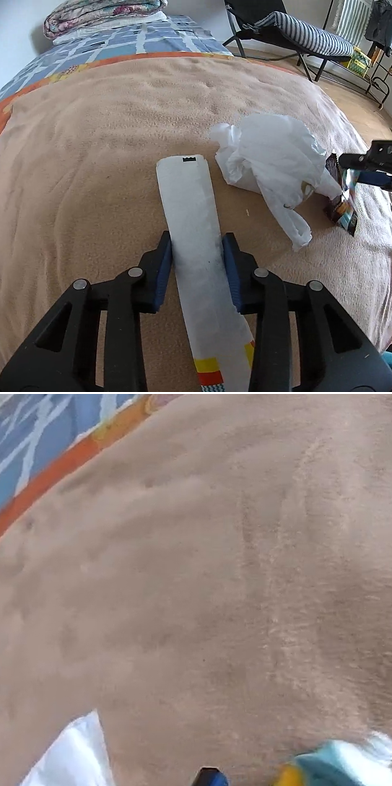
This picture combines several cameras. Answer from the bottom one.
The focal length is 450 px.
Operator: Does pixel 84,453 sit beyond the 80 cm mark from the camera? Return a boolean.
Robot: false
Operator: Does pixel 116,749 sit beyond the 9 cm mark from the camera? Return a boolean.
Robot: true
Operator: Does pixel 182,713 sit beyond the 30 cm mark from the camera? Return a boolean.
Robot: false
